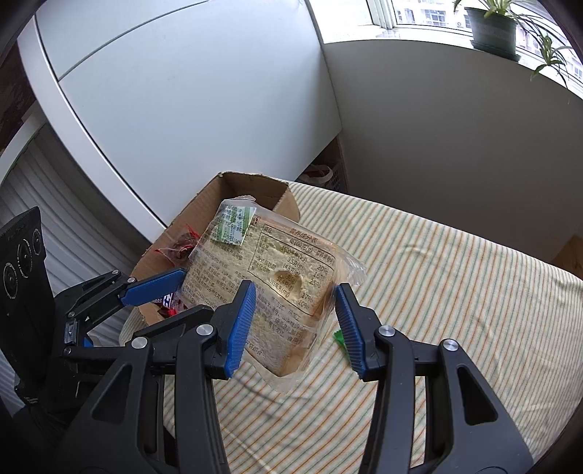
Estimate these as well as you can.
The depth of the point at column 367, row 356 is 65 mm.
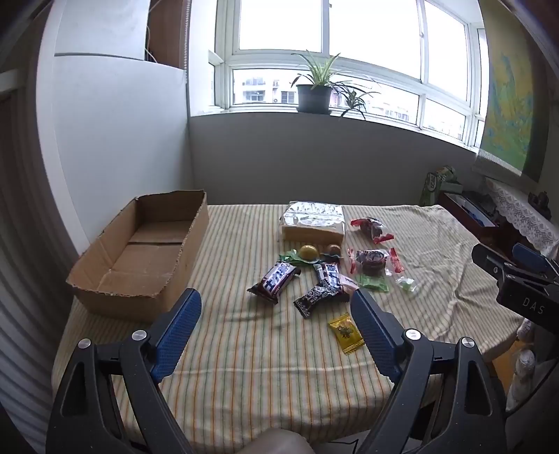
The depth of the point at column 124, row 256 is 309 mm.
